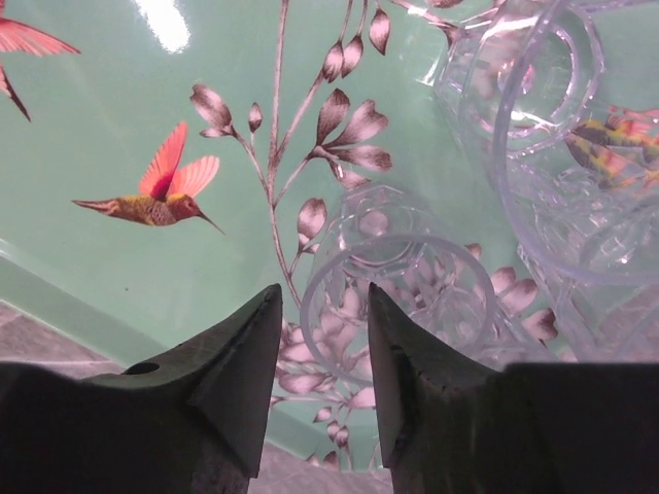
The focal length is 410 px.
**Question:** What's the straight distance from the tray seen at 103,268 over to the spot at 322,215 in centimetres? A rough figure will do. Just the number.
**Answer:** 12

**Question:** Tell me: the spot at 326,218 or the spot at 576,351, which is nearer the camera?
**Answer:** spot at 326,218

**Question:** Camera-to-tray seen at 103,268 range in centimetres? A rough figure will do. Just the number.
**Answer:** 21

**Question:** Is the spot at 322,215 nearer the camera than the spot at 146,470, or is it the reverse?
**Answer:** spot at 146,470

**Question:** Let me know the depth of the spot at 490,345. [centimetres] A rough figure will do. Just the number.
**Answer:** 23

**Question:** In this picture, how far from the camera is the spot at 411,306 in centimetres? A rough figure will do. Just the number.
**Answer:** 21

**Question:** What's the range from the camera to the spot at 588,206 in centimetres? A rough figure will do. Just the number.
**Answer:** 19

